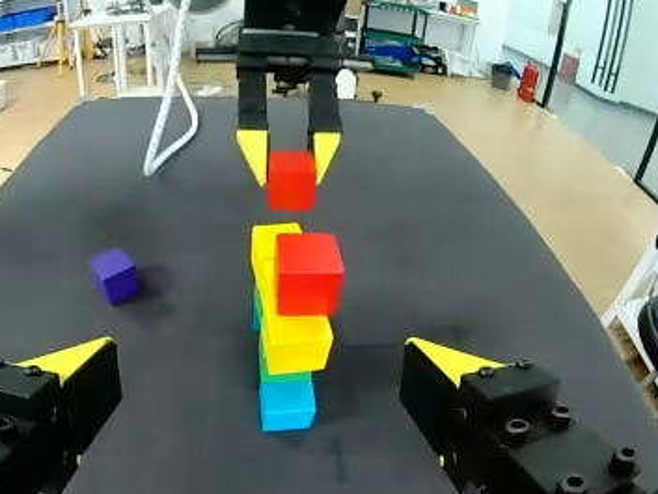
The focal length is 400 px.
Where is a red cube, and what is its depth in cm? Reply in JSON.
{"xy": [310, 271], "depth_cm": 17.8}
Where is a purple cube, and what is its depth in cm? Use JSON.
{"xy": [116, 274], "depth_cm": 28.6}
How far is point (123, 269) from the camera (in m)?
0.29
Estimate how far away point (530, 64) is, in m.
3.58
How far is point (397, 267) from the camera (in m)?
0.35
